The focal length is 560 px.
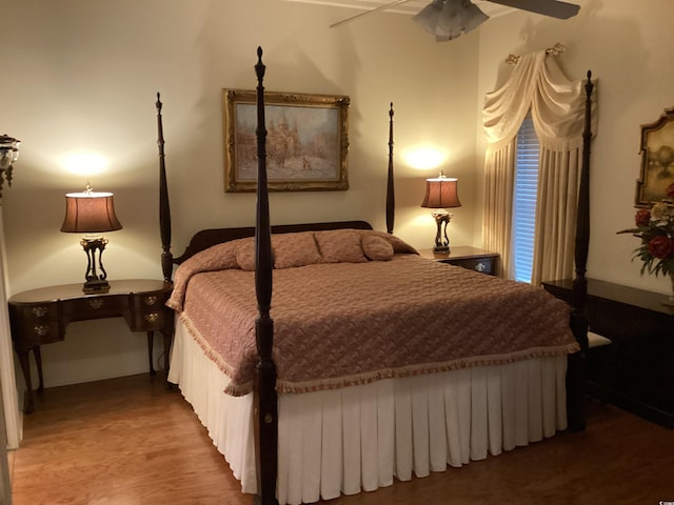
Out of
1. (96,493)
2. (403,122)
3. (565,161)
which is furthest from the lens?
(403,122)

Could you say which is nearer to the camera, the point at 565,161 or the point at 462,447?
the point at 462,447

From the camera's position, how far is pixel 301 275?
3629 millimetres

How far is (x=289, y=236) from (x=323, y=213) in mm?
656

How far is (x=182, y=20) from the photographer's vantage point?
4.05 metres

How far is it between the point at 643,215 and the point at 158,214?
3272mm

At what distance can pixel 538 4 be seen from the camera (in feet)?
9.32

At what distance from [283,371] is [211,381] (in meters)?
0.87

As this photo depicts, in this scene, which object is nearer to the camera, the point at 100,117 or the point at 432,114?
the point at 100,117

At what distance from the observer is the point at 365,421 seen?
264 cm

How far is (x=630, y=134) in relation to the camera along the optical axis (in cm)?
380

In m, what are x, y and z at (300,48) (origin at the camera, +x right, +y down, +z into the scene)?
(-0.29, -1.63, 4.47)

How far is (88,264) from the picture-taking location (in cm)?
378

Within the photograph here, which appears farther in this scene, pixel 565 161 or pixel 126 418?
pixel 565 161

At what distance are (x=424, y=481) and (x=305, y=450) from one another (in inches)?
25.8

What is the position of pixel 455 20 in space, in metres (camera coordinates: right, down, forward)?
(0.57, -1.12, 2.70)

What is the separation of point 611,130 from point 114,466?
379 cm

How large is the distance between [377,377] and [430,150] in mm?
3038

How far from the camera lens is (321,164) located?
4.66 meters

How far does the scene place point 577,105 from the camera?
13.3ft

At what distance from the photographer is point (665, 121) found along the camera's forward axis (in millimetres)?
3547

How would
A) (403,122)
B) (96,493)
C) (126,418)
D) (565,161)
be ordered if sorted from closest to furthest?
(96,493) → (126,418) → (565,161) → (403,122)

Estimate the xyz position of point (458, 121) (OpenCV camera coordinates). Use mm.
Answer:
(1135, -1223, 5227)
